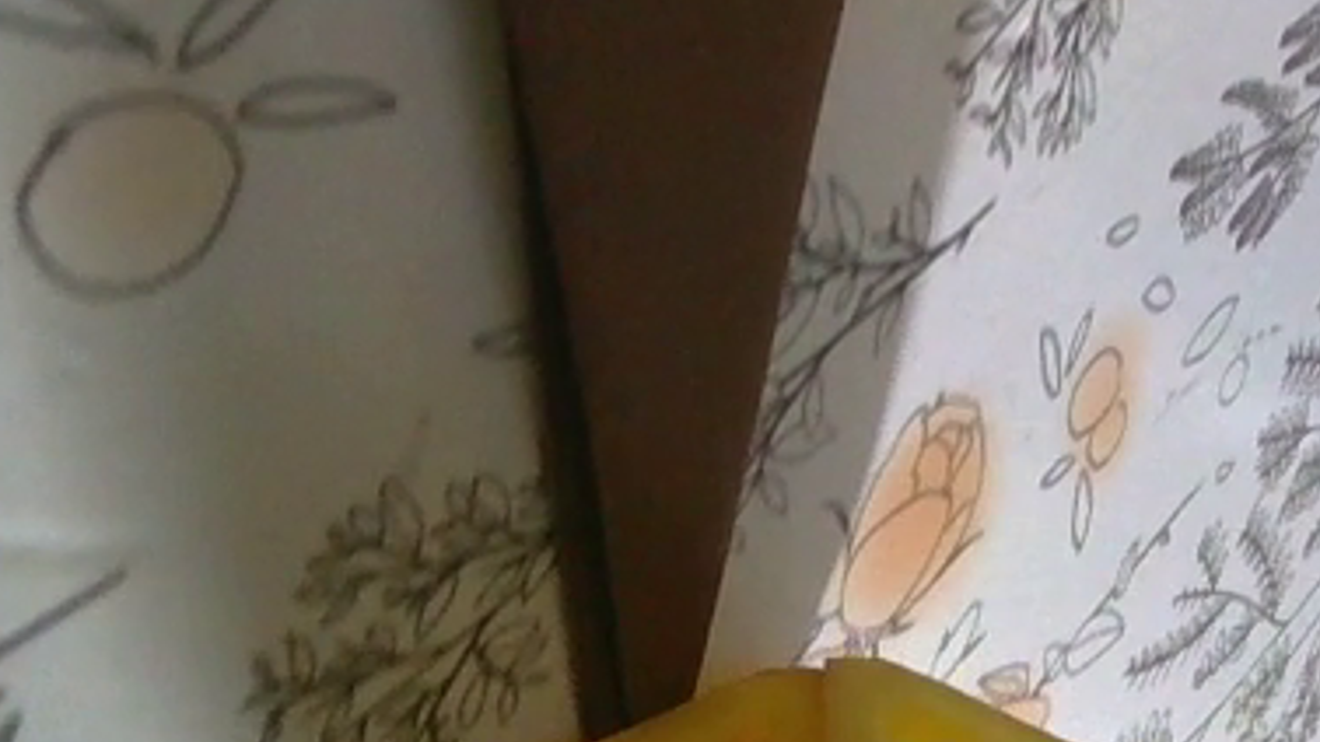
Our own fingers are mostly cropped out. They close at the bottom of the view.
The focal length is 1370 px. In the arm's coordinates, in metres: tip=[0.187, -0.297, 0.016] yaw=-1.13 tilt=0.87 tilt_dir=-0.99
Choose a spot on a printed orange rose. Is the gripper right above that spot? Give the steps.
Printed orange rose: at (915, 516)
Going straight down, the gripper lands at: (785, 712)
Error right in the image: about 0.015 m
Error up in the image: about 0.009 m
Image right, in the arm's axes = (cos(yaw), sin(yaw)) = (cos(-1.13), sin(-1.13)) = (0.427, -0.904)
Image up, in the arm's axes = (-sin(yaw), cos(yaw)) = (0.904, 0.427)
Move = error right * image right + error up * image up = 0.015 * (0.427, -0.904) + 0.009 * (0.904, 0.427) = (0.015, -0.010) m
New position = tip + move = (0.187, -0.297) + (0.015, -0.010) = (0.202, -0.307) m
Length of the move = sqrt(0.015^2 + (-0.010)^2) = 0.018 m
Lined up (within 0.02 m)? 0.018 < 0.02, so yes
